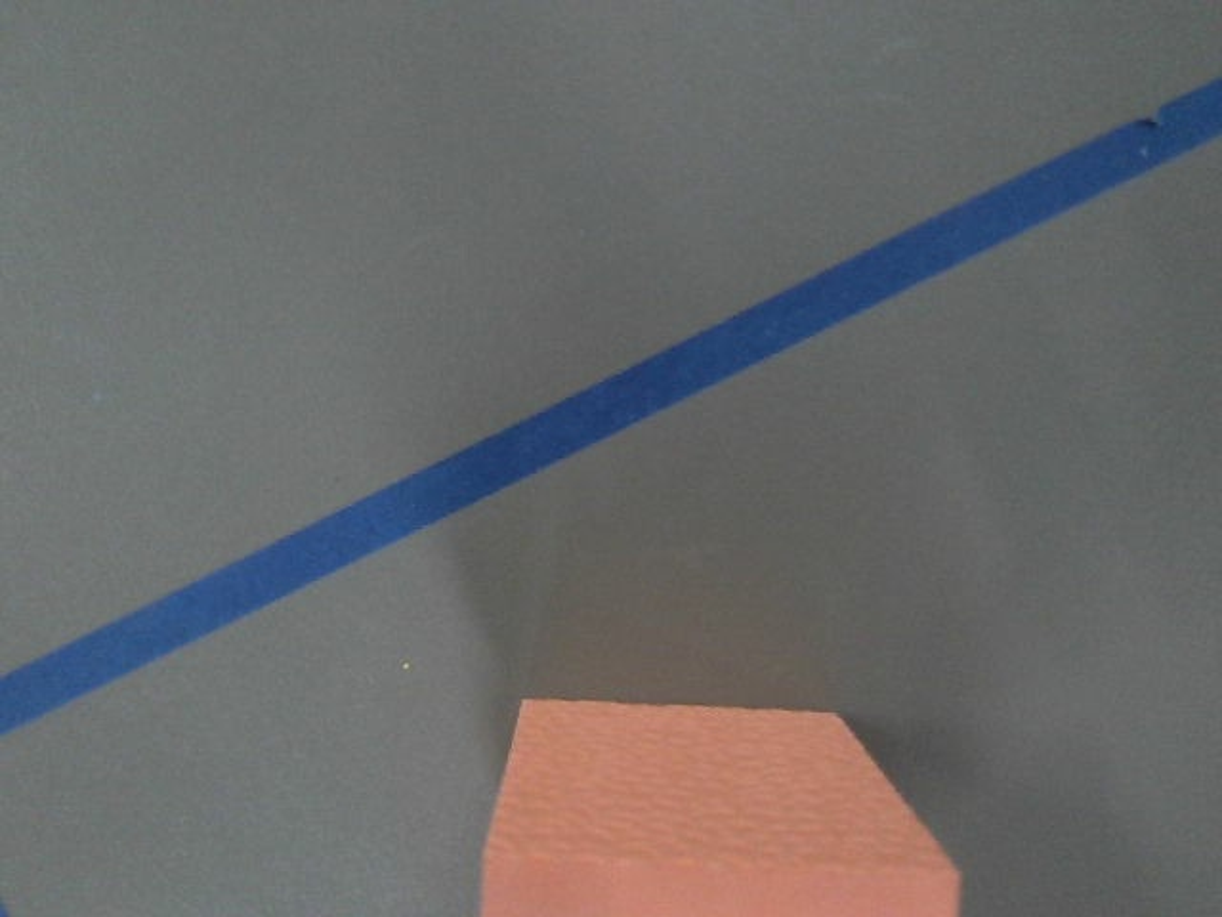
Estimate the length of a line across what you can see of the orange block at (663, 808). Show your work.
Actual size ~ 5.9 cm
Opposite edges: (497, 808), (905, 808)
Size in pixels = 905 - 497 = 408 px
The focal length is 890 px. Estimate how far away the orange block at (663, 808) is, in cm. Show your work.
Depth = focal length * actual size / size in pixels = 890 * 5.9 / 408 = 12.9 cm
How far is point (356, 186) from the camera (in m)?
0.16
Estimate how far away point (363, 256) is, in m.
0.17
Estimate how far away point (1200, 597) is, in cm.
17.2
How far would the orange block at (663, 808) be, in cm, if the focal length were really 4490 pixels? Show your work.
Depth = focal length * actual size / size in pixels = 4490 * 5.9 / 408 = 64.9 cm
